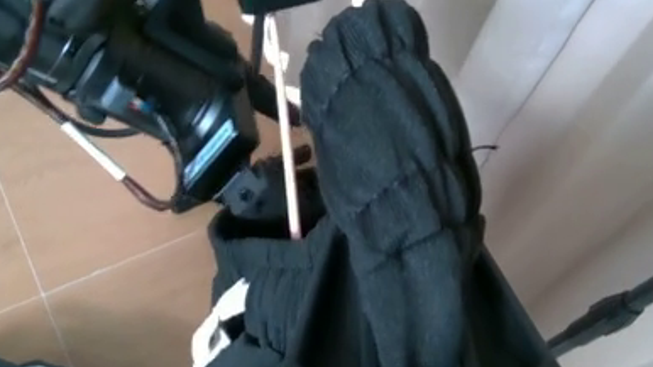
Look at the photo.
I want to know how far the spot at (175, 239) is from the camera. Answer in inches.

Around 54 inches.

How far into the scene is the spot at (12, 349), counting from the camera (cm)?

Depth: 115 centimetres.

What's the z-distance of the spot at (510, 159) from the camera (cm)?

Roughly 104 centimetres from the viewpoint.

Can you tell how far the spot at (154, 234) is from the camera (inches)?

54 inches, roughly.

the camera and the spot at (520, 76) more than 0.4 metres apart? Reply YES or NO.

YES

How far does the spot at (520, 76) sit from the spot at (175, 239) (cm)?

About 90 centimetres.

